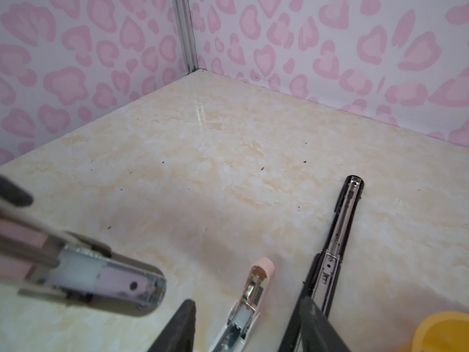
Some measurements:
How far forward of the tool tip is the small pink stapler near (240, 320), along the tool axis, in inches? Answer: 2.9
